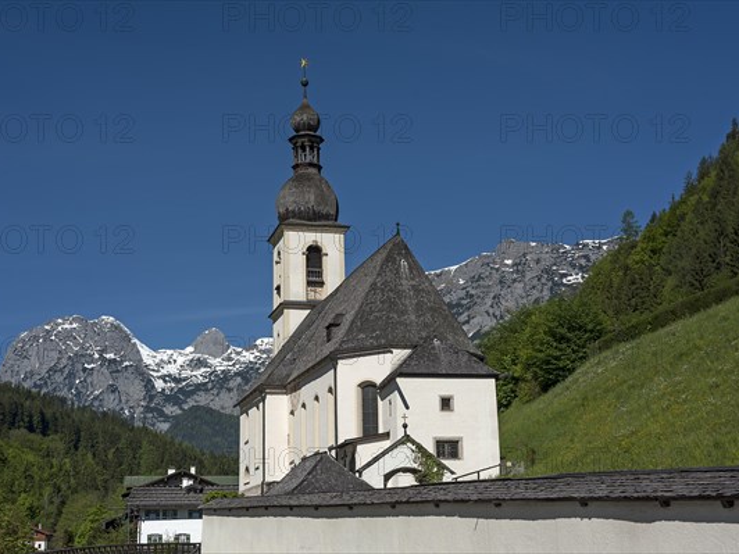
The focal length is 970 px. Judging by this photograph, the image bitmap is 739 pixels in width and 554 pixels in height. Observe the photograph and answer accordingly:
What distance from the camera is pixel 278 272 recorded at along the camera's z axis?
58.4 meters

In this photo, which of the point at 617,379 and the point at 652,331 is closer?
the point at 617,379

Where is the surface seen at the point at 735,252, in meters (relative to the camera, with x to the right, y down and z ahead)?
(24.41, -1.67, 64.79)

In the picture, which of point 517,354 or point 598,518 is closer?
point 598,518

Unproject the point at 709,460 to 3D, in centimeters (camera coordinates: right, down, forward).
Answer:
(926, 500, 2648)

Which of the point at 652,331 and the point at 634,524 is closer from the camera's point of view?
the point at 634,524

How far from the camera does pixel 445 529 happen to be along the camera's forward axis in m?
14.2

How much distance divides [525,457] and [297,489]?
16.8 m

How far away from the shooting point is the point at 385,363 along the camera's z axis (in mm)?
36447

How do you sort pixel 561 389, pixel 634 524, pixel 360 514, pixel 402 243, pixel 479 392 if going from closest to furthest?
pixel 634 524, pixel 360 514, pixel 479 392, pixel 402 243, pixel 561 389

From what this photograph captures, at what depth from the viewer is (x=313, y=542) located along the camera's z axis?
61.8 feet

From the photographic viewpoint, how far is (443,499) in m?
14.0

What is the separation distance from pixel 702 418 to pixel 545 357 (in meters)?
30.9

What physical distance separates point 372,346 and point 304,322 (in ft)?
60.8

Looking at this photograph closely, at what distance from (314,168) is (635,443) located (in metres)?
31.0

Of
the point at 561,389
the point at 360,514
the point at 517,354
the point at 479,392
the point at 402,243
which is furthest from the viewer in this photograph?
the point at 517,354

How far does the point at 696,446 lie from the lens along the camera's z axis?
91.8 ft

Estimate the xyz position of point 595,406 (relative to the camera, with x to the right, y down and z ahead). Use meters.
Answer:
(9.63, 5.51, 41.36)

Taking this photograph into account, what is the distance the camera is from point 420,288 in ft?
129

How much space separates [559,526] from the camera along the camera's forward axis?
1130cm

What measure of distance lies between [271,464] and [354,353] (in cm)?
1427

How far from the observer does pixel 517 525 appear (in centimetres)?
1219

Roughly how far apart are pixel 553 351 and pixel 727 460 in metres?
36.1
